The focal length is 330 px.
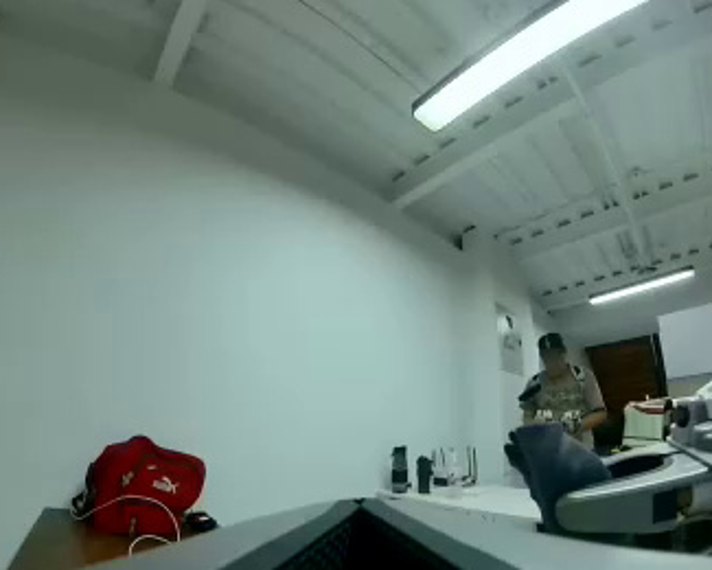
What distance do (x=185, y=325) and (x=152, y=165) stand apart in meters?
0.805

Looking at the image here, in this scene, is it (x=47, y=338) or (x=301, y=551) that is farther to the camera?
(x=47, y=338)

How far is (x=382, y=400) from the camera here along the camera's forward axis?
184.5cm

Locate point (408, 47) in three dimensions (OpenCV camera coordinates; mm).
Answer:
(284, -1306, 1657)

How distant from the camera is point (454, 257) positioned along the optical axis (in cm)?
297.9

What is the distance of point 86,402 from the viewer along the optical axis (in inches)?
37.20

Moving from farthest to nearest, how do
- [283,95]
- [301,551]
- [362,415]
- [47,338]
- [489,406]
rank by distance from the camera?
[489,406] > [283,95] > [362,415] > [47,338] > [301,551]

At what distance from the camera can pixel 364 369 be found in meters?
1.843

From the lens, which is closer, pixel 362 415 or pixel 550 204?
pixel 362 415

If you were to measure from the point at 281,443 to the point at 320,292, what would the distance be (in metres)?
0.831

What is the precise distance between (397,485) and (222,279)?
138.9 cm

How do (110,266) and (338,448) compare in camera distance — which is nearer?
(110,266)

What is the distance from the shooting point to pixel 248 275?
1576mm

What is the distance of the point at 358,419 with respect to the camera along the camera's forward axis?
5.534 ft

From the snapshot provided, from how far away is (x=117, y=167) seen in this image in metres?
1.314

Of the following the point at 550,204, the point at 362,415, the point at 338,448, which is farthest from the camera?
the point at 550,204

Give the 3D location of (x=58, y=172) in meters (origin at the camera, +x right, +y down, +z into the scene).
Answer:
(-1.261, -0.537, 1.131)

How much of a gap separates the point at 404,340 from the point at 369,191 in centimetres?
112.4

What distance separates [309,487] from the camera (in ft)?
4.482

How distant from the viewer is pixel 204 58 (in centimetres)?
164.7

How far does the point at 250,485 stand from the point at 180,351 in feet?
2.117

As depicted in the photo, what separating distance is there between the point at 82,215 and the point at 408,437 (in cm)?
205.9

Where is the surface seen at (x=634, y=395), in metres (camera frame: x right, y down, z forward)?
(4.128, 1.471, 3.870)
